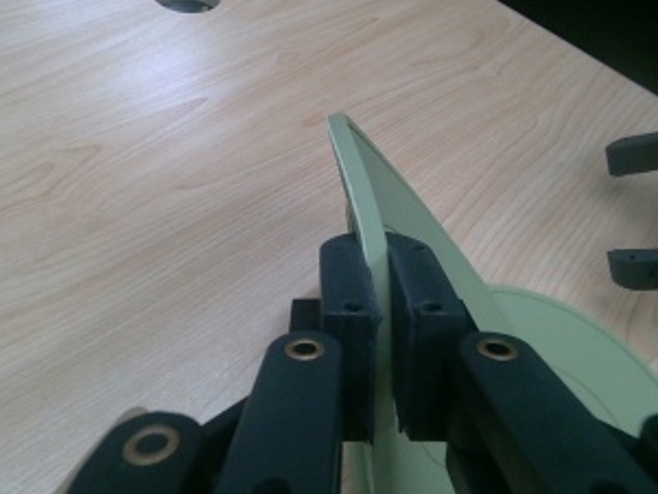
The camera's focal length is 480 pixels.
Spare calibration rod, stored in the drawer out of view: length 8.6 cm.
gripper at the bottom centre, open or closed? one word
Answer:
closed
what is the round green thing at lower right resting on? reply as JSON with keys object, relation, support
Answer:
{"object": "round green thing", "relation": "on", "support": "wooden tabletop"}
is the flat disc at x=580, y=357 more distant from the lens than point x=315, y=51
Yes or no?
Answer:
no
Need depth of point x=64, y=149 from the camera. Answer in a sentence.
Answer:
Point x=64, y=149 sits 25.0 centimeters from the camera.
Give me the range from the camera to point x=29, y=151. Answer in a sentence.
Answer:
Along the camera's viewing axis, point x=29, y=151 is 24.4 centimeters out.
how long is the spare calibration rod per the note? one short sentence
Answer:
The spare calibration rod is 8.6 cm long.
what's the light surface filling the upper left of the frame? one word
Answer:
table
